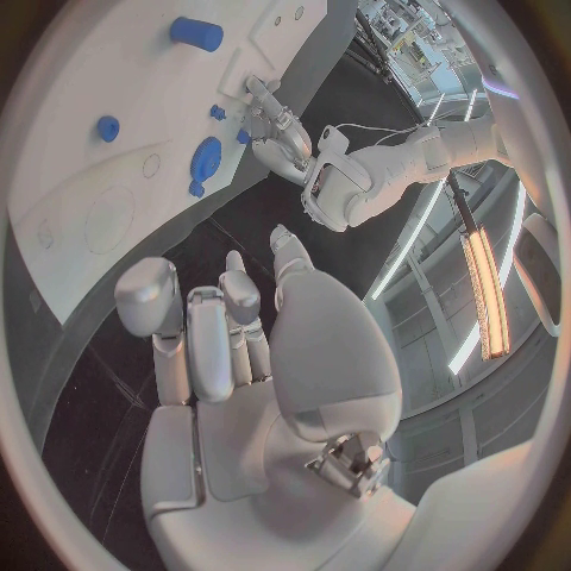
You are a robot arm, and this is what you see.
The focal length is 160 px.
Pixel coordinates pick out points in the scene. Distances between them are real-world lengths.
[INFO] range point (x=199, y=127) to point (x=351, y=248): 1.172 meters.
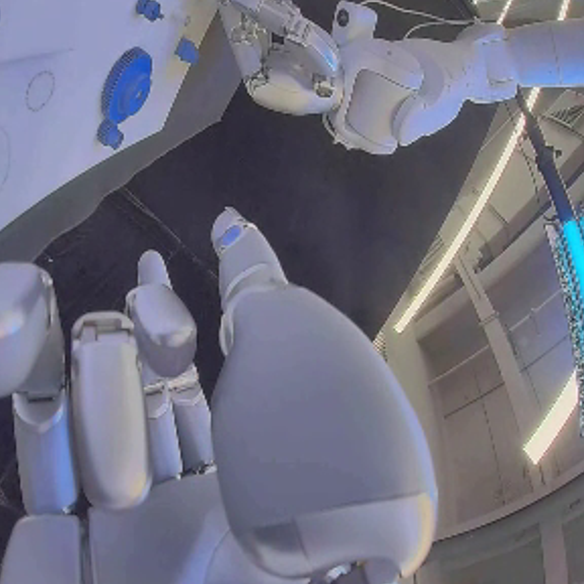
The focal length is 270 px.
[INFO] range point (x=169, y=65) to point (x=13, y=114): 0.215 meters.
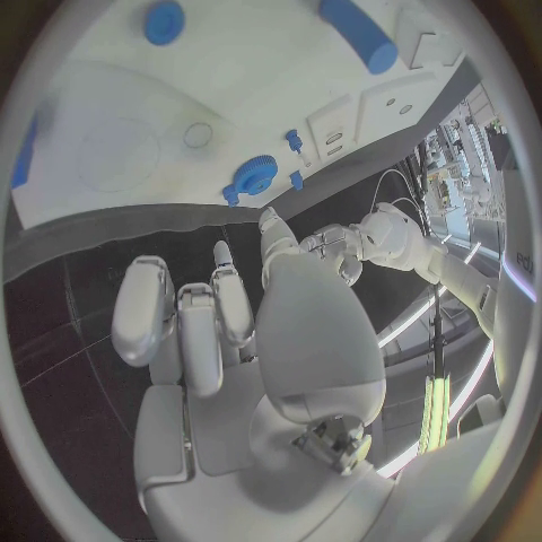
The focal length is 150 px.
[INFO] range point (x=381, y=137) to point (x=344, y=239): 0.179 meters.
